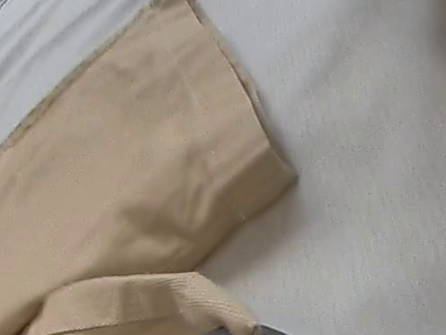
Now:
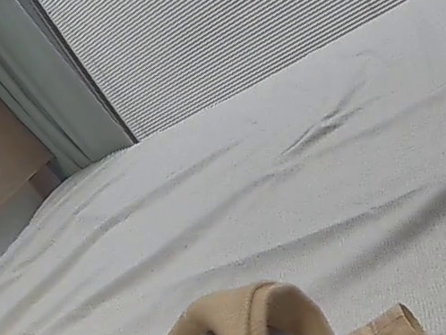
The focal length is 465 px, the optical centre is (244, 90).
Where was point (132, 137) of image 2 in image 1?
out of view
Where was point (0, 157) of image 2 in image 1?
out of view
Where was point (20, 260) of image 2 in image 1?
out of view
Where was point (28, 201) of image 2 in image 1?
out of view
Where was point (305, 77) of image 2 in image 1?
out of view
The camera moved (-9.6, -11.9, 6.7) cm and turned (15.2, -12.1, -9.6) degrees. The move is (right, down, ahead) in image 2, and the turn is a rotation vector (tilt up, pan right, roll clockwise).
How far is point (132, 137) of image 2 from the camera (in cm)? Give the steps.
Same point in image 1: out of view, so can't triangulate
Estimated depth ≈ 136.2 cm
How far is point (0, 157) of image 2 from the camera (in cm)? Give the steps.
Same point in image 1: out of view, so can't triangulate
Estimated depth ≈ 123.1 cm
